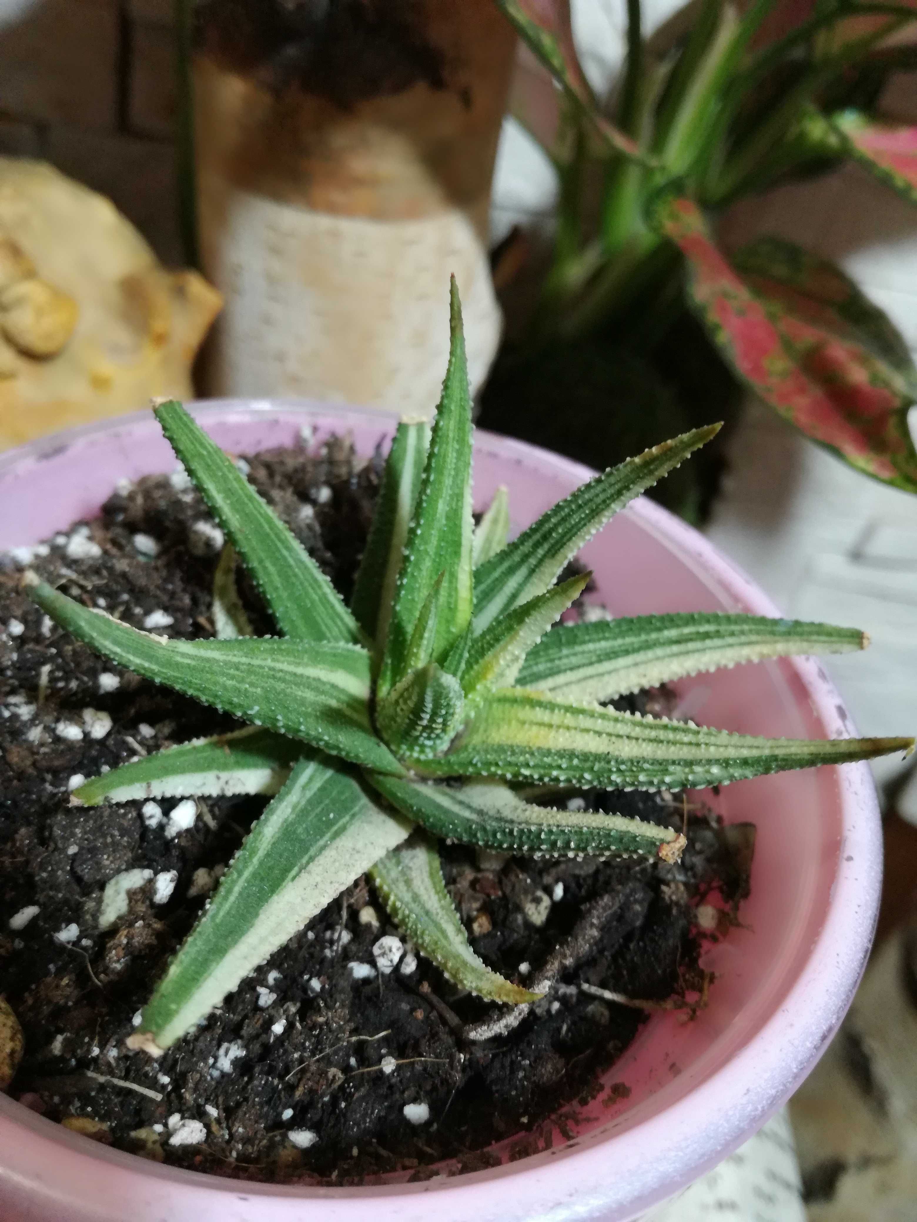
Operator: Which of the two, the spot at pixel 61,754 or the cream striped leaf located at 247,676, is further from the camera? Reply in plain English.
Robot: That would be the spot at pixel 61,754.
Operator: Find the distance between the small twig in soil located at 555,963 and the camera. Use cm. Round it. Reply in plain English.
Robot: The small twig in soil located at 555,963 sits about 16 cm away.
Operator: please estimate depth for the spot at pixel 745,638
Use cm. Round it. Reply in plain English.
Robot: About 16 cm from the camera.
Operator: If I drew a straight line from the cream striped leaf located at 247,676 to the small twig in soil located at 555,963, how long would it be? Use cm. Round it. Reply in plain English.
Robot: Just about 5 cm.
